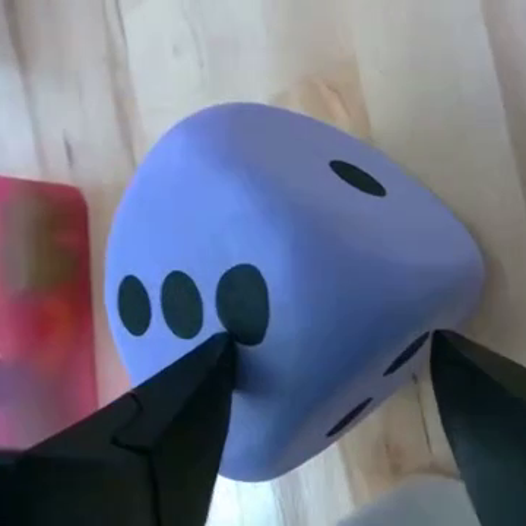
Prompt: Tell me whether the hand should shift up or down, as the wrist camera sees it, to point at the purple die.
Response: Up

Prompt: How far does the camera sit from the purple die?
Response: 9.8 cm

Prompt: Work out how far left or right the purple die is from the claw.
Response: Left by 1.2 cm

